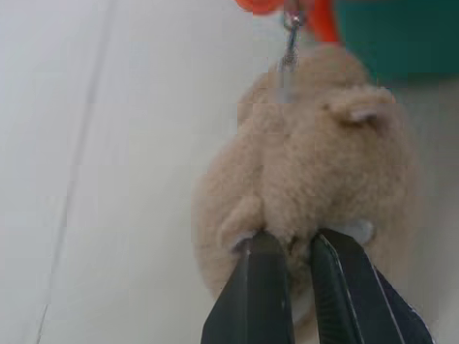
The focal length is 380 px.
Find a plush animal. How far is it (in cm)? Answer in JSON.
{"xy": [324, 158], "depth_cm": 9.2}
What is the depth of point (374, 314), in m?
0.064
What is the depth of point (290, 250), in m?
0.091
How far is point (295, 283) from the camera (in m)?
0.096
